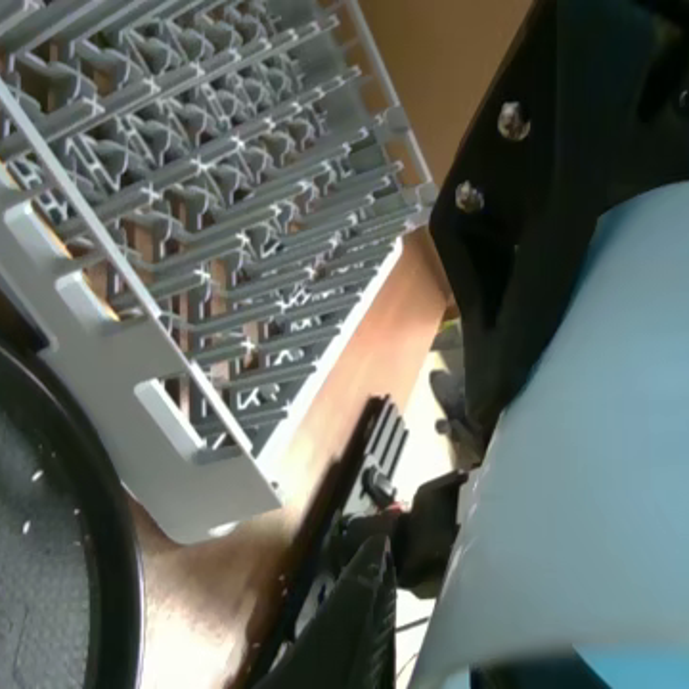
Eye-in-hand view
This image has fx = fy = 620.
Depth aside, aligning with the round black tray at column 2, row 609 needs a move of 22.4 centimeters to the left and 19.1 centimeters down.
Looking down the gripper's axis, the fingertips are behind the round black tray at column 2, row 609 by 15.4 centimeters.
